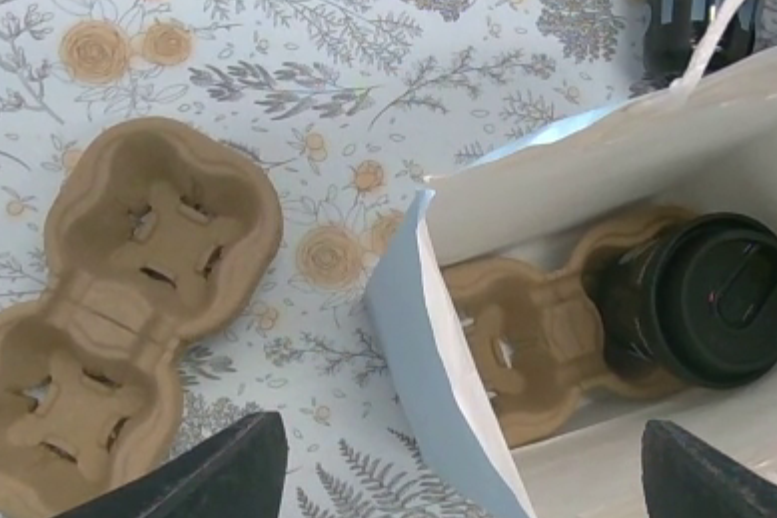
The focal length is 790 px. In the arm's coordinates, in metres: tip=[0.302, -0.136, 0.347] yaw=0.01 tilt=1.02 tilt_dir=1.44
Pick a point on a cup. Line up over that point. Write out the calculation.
Cup: at (698, 303)
Going straight down, the gripper lands at: (349, 441)
Gap right in the image ≈ 0.155 m
Gap up in the image ≈ 0.065 m
Image right, in the arm's axes = (cos(yaw), sin(yaw)) = (cos(0.01), sin(0.01)) = (1.000, 0.010)
Image up, in the arm's axes = (-sin(yaw), cos(yaw)) = (-0.010, 1.000)
Move = gap right * image right + gap up * image up = 0.155 * (1.000, 0.010) + 0.065 * (-0.010, 1.000) = (0.154, 0.067) m
Goal = tip + move = (0.302, -0.136) + (0.154, 0.067) = (0.456, -0.069) m
Distance to move = sqrt(0.154^2 + 0.067^2) = 0.168 m
Lined up already (within 0.02 m)? 0.168 >= 0.02, so no
